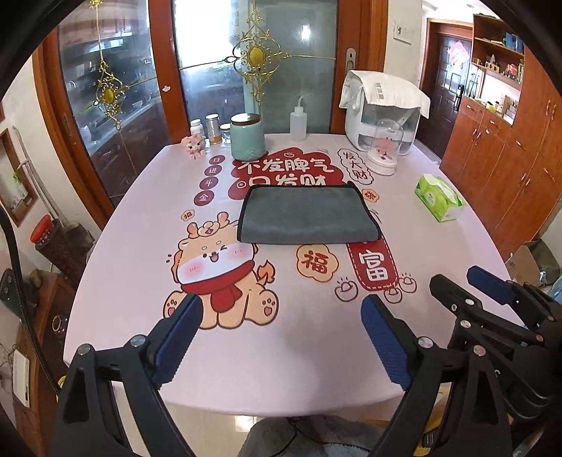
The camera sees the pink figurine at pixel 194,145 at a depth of 65.4 cm.
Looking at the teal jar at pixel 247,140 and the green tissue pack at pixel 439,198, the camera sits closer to the green tissue pack.
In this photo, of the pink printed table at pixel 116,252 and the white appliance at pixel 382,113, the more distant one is the white appliance.
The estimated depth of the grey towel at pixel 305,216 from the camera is 46.8 cm.
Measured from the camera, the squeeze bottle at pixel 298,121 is 69.6 cm away.
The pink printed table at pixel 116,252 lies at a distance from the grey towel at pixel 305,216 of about 46.9 cm.
